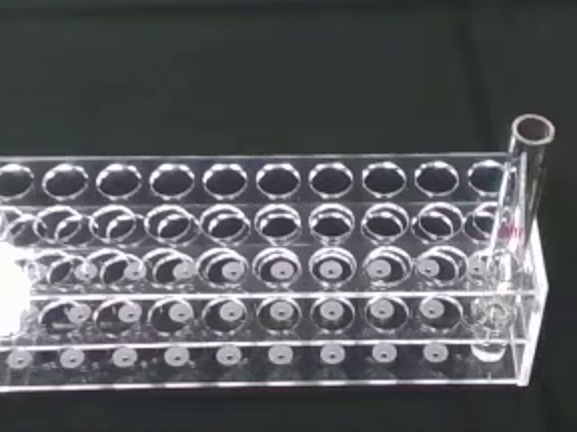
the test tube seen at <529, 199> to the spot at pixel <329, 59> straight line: 0.240m
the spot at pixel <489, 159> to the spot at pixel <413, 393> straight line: 0.113m
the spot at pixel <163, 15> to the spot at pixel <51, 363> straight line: 0.254m
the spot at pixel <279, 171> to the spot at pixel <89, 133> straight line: 0.153m
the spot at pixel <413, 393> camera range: 0.561m
